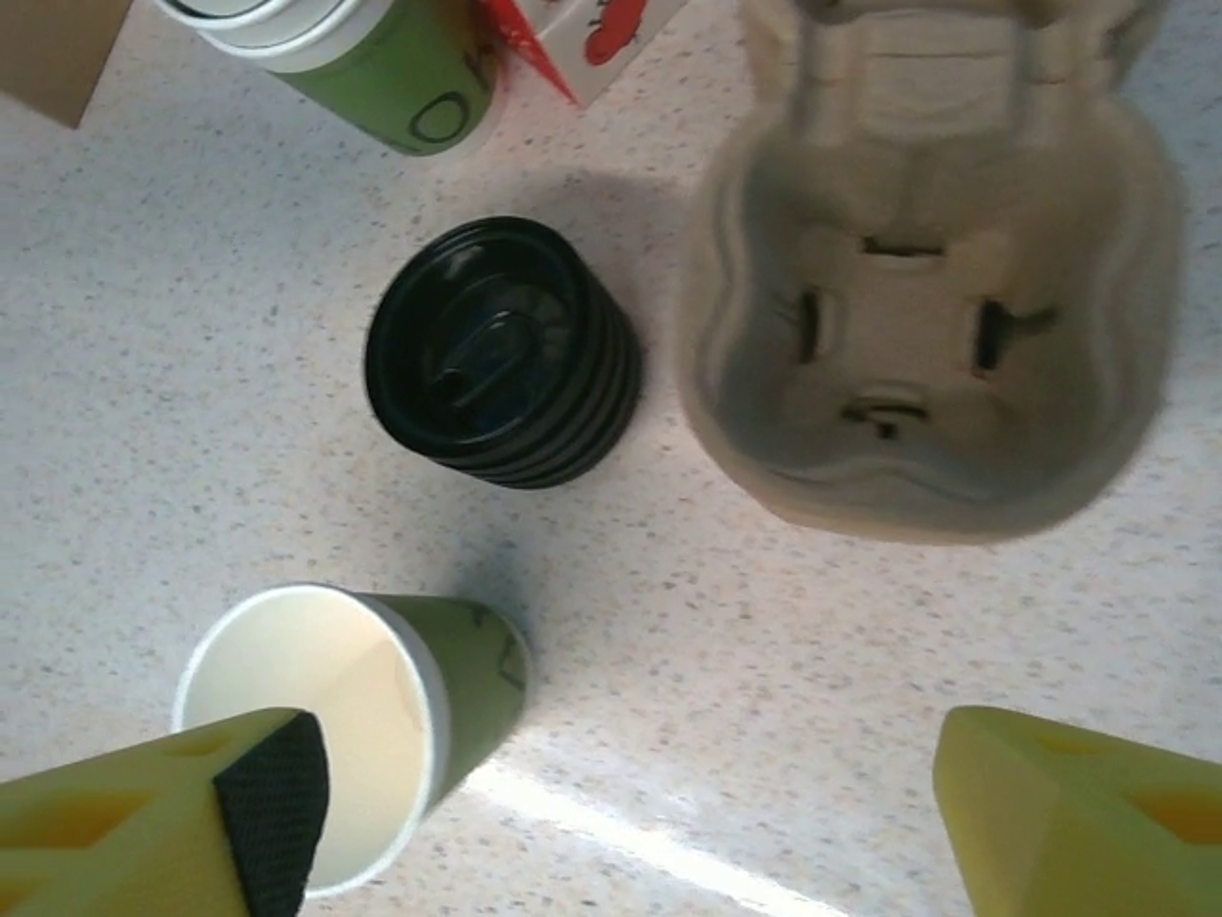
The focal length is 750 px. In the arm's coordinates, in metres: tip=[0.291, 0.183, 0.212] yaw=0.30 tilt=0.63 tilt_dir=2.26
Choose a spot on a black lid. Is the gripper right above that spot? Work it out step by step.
Black lid: at (503, 358)
Where the gripper would land: (763, 618)
Offset right in the picture: about -0.087 m
Offset up in the picture: about 0.096 m
Picture right, in the arm's axes = (cos(yaw), sin(yaw)) = (cos(0.30), sin(0.30)) = (0.955, 0.296)
Picture up, in the arm's axes = (-sin(yaw), cos(yaw)) = (-0.296, 0.955)
Move = offset right * picture right + offset up * picture up = -0.087 * (0.955, 0.296) + 0.096 * (-0.296, 0.955) = (-0.112, 0.066) m
Target = tip + move = (0.291, 0.183) + (-0.112, 0.066) = (0.179, 0.249) m
Length of the move = sqrt((-0.112)^2 + 0.066^2) = 0.130 m
Lined up (within 0.02 m)? 0.130 >= 0.02, so no
